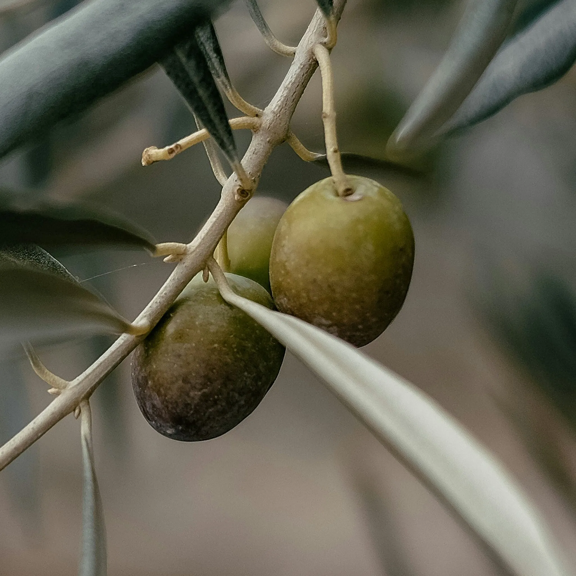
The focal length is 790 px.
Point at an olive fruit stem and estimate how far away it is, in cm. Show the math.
Location: (330, 120)
Opposite edges: (319, 44), (340, 195)
Apparent span = sqrt((340 - 319)**2 + (195 - 44)**2) = 152 px
True span ~ 2.1 cm
Depth = focal length * true span / apparent span = 790 * 2.1 / 152 = 10.9 cm
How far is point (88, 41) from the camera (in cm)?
8.4
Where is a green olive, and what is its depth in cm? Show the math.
Location: (342, 258)
Opposite edges: (339, 337), (348, 175)
Apparent span = sqrt((348 - 339)**2 + (337 - 175)**2) = 162 px
True span ~ 2.2 cm
Depth = focal length * true span / apparent span = 790 * 2.2 / 162 = 10.7 cm
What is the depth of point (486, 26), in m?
0.094
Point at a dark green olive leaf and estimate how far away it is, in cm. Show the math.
Location: (200, 92)
Opposite edges: (177, 45), (235, 160)
Apparent span = sqrt((235 - 177)**2 + (160 - 45)**2) = 129 px
True span ~ 1.5 cm
Depth = focal length * true span / apparent span = 790 * 1.5 / 129 = 9.2 cm
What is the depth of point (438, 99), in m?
0.103
